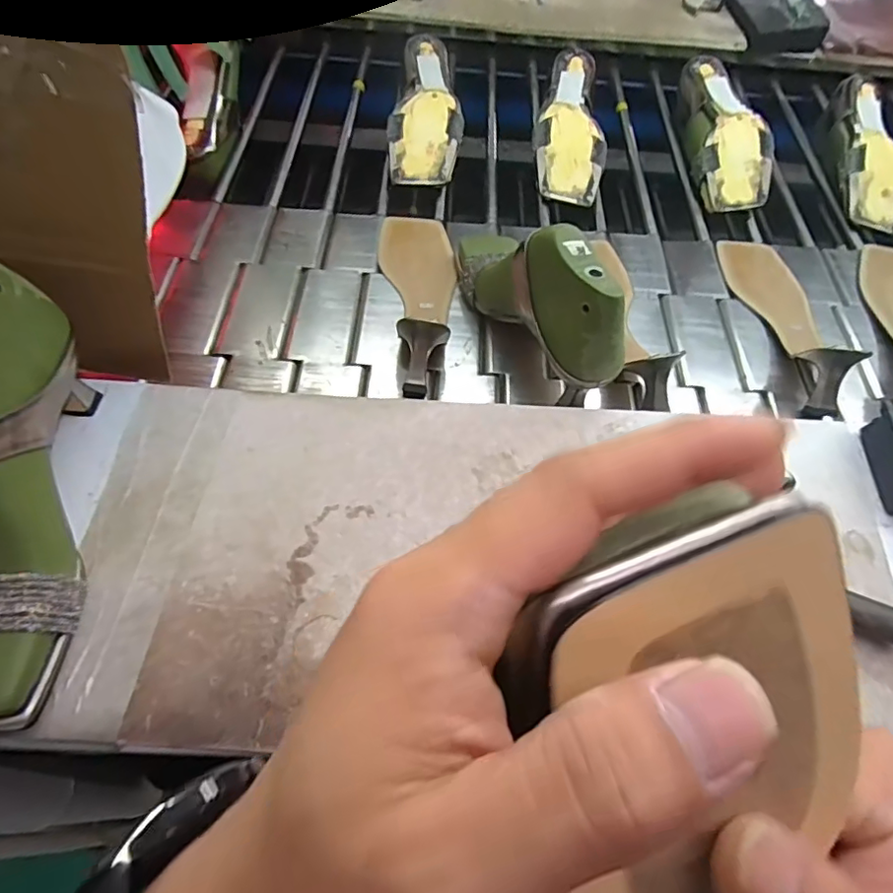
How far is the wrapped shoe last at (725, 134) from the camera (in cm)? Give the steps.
Edges: (702, 55), (747, 211)
Actual span ≈ 20.9 cm
Apparent span = √((747 - 702)² + (211 - 55)²) = 162 px
Focal length ≈ 560 px
Distance from the camera = focal length × actual span / apparent span = 560 × 20.9 / 162 = 72.2 cm
